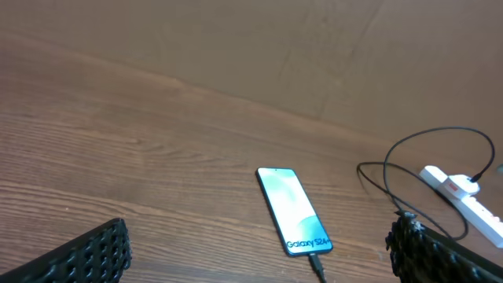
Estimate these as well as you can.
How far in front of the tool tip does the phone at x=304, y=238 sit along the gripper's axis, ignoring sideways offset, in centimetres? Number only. 18.6
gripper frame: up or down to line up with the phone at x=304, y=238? down
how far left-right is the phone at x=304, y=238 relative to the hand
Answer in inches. right by 2.9
